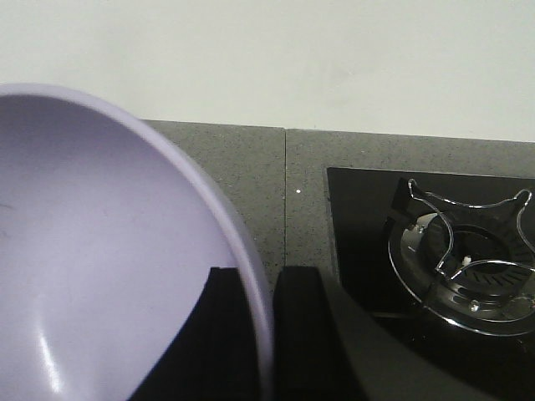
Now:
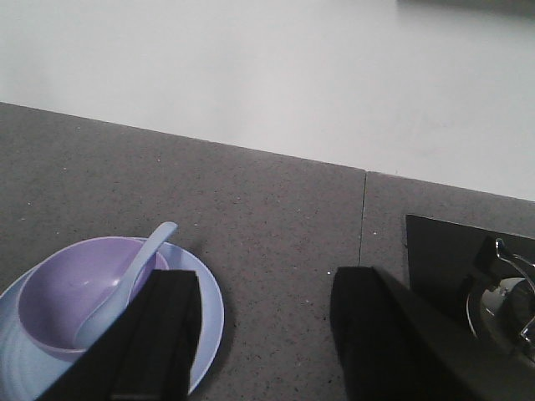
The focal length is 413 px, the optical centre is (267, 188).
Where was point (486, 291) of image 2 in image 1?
[406, 230]
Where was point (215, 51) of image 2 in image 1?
[102, 17]
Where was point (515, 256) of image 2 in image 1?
[427, 193]
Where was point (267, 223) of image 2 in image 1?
hidden
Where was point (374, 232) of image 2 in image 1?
[298, 190]
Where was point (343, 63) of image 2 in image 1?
[243, 18]
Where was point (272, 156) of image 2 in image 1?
[187, 126]
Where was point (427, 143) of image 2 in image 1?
[339, 93]
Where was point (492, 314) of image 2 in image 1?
[413, 250]
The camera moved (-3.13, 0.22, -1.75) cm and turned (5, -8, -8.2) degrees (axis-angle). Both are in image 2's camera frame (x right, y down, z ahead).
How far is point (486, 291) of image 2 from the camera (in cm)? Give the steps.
In image 1: (406, 230)
Lens distortion: small
Without the rotation = (406, 230) rotated by (-5, 8, 8.2) degrees = (466, 296)
Parallax in x = 466 - 486 = -20 px
Pixels from centre = 466 - 267 = 199 px
Depth = (focal length × move right - pixels from centre × move ahead) / parallax = (413 × (-3.13) - 199 × (-1.75)) / (-20) = (-1292.69 - (-348.25)) / (-20) = -944.44 / (-20) = 47.2 cm
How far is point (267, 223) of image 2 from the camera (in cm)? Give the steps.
In image 1: hidden, so can't triangulate
Depth by eye ≈ 56.4 cm
